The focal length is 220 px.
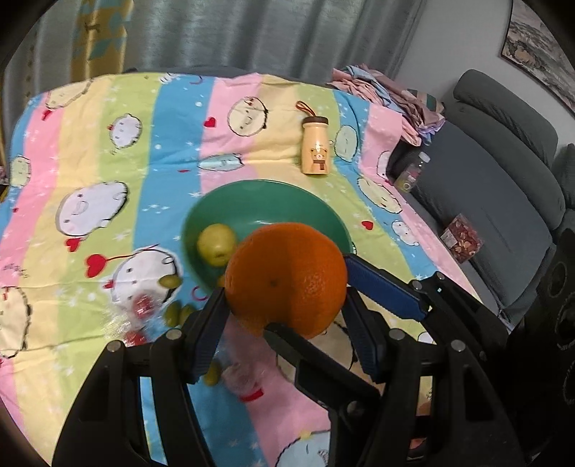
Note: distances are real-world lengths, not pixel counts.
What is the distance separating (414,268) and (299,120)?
0.43 meters

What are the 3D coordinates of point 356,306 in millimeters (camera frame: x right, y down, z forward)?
(31, 33, 94)

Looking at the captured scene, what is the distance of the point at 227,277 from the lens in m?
0.10

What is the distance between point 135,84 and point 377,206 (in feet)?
2.14

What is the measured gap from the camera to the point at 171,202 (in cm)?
34.6

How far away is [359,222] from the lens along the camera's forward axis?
1.458 ft

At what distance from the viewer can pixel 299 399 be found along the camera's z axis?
0.19 metres

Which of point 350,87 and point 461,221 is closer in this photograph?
point 461,221

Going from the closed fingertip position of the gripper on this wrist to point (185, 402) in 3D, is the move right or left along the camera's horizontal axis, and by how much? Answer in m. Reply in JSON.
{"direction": "left", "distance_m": 0.028}

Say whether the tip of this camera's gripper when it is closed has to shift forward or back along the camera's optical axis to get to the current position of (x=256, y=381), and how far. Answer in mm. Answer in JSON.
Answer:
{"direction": "forward", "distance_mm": 70}

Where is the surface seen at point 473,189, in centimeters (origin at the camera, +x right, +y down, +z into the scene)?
(60.6, -14.8, 52.3)

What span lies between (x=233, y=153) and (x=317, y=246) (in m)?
0.44

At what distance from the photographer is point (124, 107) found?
0.997ft

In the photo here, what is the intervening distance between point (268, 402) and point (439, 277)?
0.20 metres

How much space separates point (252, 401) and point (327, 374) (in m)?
0.18

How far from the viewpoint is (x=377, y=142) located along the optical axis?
61.3 centimetres

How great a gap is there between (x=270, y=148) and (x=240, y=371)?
18.39 inches

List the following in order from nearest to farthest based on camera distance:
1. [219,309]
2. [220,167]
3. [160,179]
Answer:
[219,309], [160,179], [220,167]

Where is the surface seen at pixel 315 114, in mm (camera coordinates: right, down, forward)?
(69, -305, 494)

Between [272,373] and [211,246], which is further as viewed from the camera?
[211,246]

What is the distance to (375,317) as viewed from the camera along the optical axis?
8.6cm

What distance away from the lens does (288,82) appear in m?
0.45

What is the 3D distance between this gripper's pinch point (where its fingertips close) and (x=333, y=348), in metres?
0.17

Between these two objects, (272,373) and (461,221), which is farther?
(461,221)

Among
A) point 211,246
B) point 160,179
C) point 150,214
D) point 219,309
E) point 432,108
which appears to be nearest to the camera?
point 219,309

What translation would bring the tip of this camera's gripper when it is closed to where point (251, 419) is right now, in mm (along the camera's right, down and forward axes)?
(-39, 156, 36)

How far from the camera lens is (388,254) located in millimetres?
401
